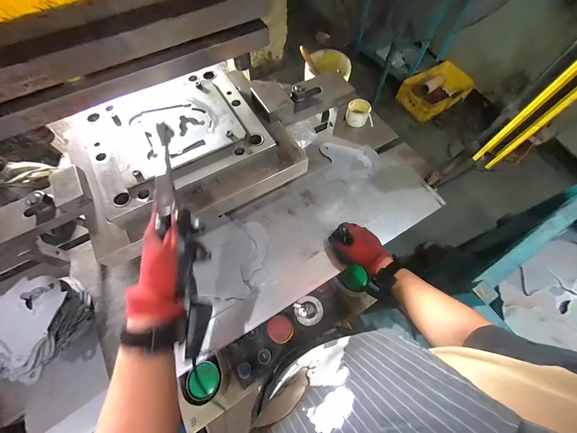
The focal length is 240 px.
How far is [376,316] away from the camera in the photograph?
591 millimetres

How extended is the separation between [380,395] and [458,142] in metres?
2.312

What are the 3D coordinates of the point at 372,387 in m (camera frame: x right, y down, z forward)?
(0.079, 0.162, 0.232)

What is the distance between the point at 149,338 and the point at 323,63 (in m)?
0.846

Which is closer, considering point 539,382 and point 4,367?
point 539,382

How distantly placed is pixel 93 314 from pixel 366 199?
70.6 centimetres

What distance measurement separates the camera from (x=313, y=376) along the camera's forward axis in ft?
0.926

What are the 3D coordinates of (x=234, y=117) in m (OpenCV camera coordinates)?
(-0.110, -0.200, 0.496)

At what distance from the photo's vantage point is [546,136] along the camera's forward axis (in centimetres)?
180.9

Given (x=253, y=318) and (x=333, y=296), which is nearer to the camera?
(x=253, y=318)

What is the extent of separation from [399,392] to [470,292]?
1.512 ft

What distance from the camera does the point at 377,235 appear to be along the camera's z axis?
618 mm

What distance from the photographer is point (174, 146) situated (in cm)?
46.8

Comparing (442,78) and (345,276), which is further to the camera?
(442,78)

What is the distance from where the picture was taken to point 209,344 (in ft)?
1.666

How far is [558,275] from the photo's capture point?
0.689 meters

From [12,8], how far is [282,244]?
51.6cm

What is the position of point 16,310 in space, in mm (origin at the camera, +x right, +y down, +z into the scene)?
(-473, 164, 426)

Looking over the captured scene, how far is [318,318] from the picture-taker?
0.598 m

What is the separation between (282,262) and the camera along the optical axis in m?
0.578

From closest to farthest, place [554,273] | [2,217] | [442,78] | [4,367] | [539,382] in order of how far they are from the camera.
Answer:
1. [539,382]
2. [4,367]
3. [2,217]
4. [554,273]
5. [442,78]

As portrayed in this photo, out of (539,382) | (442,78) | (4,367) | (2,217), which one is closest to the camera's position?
(539,382)

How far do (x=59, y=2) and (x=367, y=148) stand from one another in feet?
2.299
